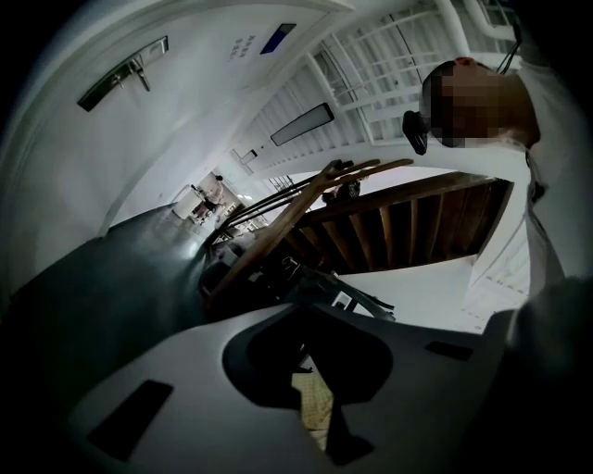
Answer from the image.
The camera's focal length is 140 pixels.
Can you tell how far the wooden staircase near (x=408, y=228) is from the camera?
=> It's 1.14 m away.
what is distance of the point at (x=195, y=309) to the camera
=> 1.07 m or so.
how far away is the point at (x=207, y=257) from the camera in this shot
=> Roughly 2.32 m.
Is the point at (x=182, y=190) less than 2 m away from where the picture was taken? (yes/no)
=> no
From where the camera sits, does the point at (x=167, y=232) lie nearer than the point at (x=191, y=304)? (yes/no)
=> no
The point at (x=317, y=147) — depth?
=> Roughly 1.90 m.
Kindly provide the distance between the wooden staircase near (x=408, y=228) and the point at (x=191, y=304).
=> Around 2.23 m, point to point.
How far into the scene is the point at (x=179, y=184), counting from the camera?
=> Roughly 2.02 m from the viewpoint.
